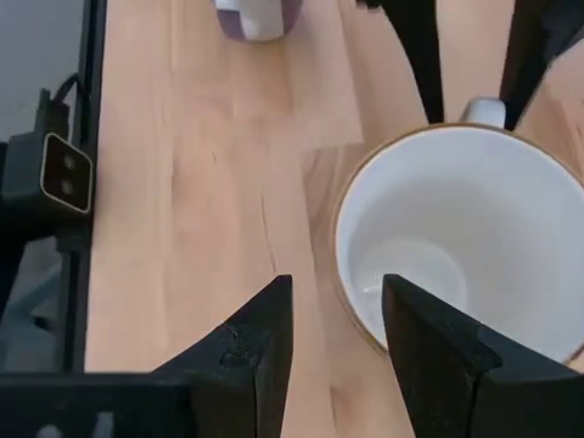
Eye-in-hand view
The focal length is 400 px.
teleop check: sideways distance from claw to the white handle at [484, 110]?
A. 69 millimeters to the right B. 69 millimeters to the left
A
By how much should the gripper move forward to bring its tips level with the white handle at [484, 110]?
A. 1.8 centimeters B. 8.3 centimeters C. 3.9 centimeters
B
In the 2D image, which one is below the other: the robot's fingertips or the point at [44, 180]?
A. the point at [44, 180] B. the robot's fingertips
B
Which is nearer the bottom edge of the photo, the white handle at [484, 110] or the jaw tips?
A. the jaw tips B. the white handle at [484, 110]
A
